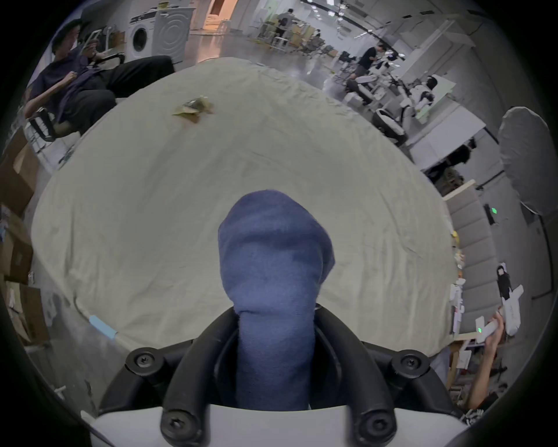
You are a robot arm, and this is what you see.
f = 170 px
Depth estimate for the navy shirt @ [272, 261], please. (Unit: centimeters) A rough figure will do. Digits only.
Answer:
8
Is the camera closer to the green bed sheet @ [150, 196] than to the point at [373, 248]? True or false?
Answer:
True.
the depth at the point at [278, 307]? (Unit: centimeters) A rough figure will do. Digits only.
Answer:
7
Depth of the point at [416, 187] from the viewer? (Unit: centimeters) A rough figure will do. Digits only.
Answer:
67
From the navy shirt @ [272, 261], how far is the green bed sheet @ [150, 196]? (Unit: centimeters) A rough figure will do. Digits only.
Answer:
24
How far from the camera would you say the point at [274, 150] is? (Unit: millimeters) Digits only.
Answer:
336
